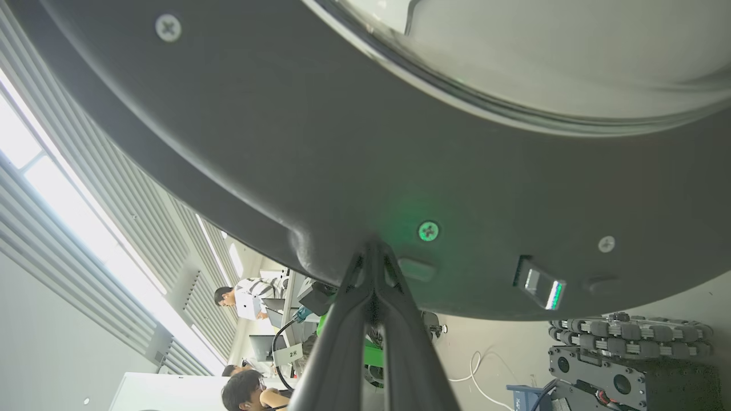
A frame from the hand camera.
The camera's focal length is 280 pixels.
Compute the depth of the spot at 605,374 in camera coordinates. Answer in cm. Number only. 33.2
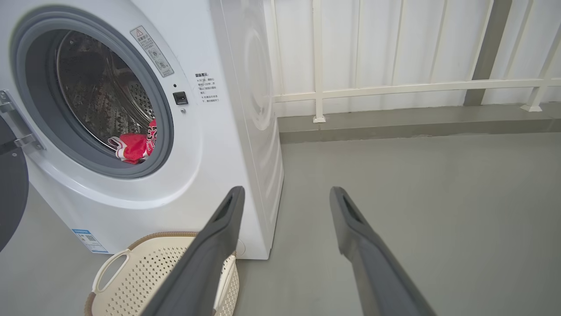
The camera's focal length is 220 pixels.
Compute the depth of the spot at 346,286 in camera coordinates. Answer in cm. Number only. 54.5
